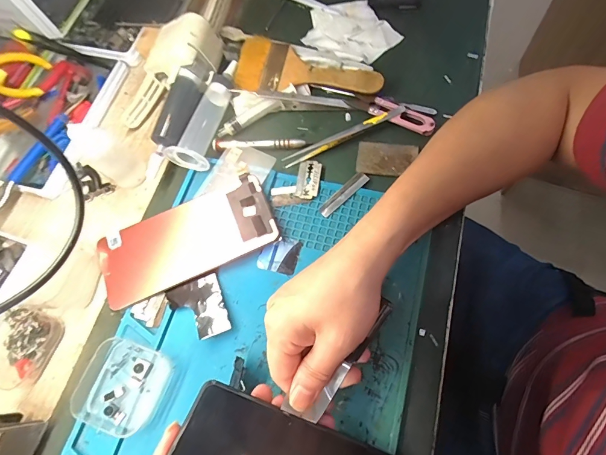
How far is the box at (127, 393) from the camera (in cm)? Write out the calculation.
Opposite edges: (142, 345), (99, 431)
True size across the line of sight ≈ 7.8 cm
Size in pixels = √((142 − 99)² + (431 − 345)²) = 96 px
Focal length ≈ 350 px
Distance from the camera = focal length × true size ÷ size in pixels = 350 × 7.8 ÷ 96 = 28.4 cm
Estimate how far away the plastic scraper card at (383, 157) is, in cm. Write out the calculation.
Opposite edges: (357, 153), (415, 158)
True size across the line of sight ≈ 5.9 cm
Size in pixels = √((415 − 357)² + (158 − 153)²) = 58 px
Distance from the camera = focal length × true size ÷ size in pixels = 350 × 5.9 ÷ 58 = 35.6 cm
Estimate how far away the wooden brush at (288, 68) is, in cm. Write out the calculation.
Opposite edges: (234, 73), (384, 77)
True size across the line of sight ≈ 16.5 cm
Size in pixels = √((384 − 234)² + (77 − 73)²) = 150 px
Distance from the camera = focal length × true size ÷ size in pixels = 350 × 16.5 ÷ 150 = 38.5 cm
